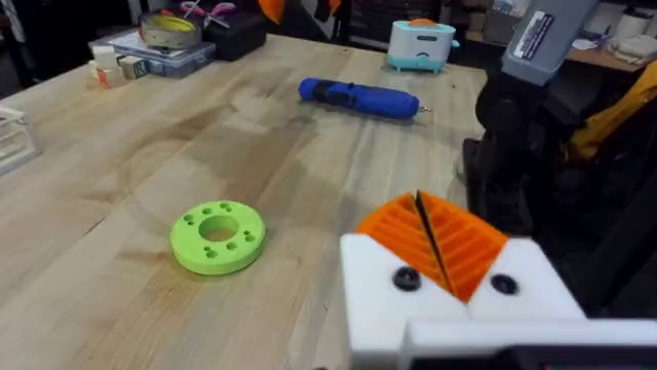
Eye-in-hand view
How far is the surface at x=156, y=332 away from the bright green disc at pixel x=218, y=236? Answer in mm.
107 mm
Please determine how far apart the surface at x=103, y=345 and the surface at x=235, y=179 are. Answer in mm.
228 mm
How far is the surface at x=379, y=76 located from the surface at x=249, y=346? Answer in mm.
641 mm
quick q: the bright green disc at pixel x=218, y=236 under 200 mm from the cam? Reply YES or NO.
NO
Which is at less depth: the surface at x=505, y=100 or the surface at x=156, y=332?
the surface at x=156, y=332
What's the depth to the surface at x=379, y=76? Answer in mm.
792 mm
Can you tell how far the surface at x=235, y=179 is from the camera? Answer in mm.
461 mm
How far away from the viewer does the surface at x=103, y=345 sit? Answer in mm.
282 mm
